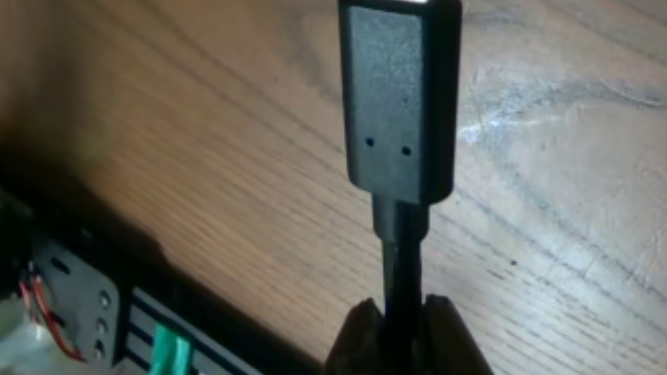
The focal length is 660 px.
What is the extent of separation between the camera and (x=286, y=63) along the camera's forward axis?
28.3cm

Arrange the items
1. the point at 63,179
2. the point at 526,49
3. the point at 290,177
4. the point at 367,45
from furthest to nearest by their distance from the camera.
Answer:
the point at 63,179 → the point at 290,177 → the point at 526,49 → the point at 367,45

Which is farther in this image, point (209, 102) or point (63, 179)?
point (63, 179)

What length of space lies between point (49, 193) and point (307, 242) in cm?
18.4

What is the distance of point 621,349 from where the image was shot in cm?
24.8

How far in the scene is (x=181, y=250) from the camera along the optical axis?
365 mm

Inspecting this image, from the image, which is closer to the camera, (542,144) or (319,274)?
(542,144)

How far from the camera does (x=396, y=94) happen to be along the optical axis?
0.260ft

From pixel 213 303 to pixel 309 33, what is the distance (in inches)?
6.57

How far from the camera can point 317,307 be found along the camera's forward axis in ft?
1.07

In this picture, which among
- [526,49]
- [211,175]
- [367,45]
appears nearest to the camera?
[367,45]

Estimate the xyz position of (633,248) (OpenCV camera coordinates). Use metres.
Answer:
(0.107, 0.022, 0.230)

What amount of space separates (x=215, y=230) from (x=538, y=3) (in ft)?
0.66

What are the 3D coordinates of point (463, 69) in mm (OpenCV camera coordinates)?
(49, -44, 241)

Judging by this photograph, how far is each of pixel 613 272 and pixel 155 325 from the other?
9.56 inches

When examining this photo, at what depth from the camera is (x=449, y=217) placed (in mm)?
269

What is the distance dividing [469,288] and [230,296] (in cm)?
13.8

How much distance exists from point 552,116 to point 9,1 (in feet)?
0.99

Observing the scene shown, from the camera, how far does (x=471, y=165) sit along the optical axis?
25.4 cm

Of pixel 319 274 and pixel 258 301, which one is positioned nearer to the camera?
pixel 319 274

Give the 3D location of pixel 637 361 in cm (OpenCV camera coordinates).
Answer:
(11.4, 6.5, 24.6)

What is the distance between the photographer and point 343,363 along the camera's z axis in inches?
3.13

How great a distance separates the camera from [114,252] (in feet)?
1.25
